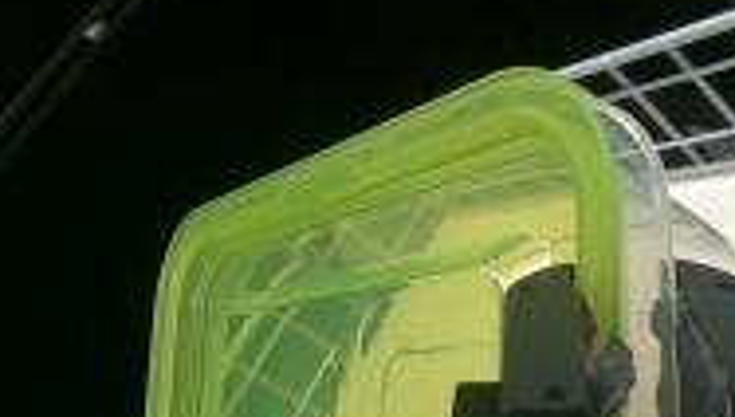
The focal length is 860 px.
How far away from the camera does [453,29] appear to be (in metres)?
1.35

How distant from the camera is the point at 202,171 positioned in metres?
1.23

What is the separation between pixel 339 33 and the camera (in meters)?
1.32

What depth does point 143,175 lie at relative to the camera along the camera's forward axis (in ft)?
3.91

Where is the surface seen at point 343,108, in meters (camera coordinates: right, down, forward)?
(-0.028, -0.147, 1.323)

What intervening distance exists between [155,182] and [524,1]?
61.9 centimetres

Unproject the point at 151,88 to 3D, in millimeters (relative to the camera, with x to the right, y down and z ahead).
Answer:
(-268, -151, 1199)

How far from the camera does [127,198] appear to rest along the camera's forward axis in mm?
1180

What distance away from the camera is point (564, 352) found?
0.09 m

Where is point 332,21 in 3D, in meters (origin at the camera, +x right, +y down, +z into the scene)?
(-0.044, -0.271, 1.316)

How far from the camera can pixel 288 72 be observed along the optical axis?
1287 millimetres

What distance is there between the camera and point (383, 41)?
4.437 ft

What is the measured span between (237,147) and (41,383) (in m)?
0.39

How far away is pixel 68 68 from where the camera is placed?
115.5 cm
